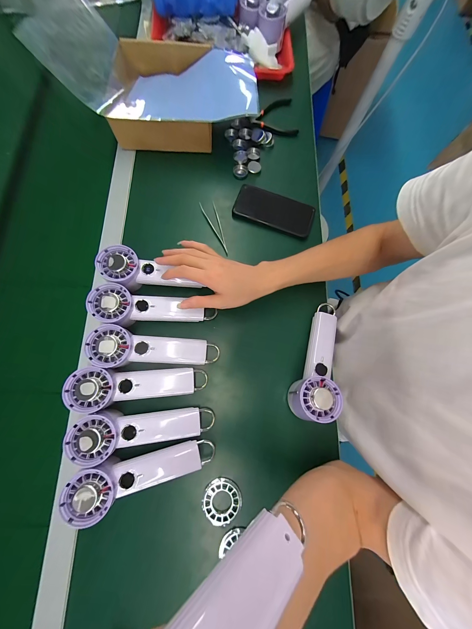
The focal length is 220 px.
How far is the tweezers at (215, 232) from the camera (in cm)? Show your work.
Edges: (200, 202), (227, 255)
Actual size parallel to the image plane ~ 11.7 cm
Size in pixels = sqrt((227 - 200)**2 + (255 - 202)**2) = 59 px
Depth = focal length * actual size / size in pixels = 220 * 11.7 / 59 = 43.6 cm
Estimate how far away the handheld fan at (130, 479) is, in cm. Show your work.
Edges: (62, 518), (209, 440)
Actual size parallel to the image plane ~ 23.9 cm
Size in pixels = sqrt((209 - 62)**2 + (518 - 440)**2) = 166 px
Depth = focal length * actual size / size in pixels = 220 * 23.9 / 166 = 31.7 cm
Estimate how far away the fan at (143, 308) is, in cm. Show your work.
Edges: (88, 294), (213, 319)
Actual size parallel to the image plane ~ 21.2 cm
Size in pixels = sqrt((213 - 88)**2 + (319 - 294)**2) = 127 px
Depth = focal length * actual size / size in pixels = 220 * 21.2 / 127 = 36.7 cm
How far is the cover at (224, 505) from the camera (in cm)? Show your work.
Edges: (221, 477), (221, 527)
Actual size parallel to the image plane ~ 7.4 cm
Size in pixels = 527 - 477 = 50 px
Depth = focal length * actual size / size in pixels = 220 * 7.4 / 50 = 32.6 cm
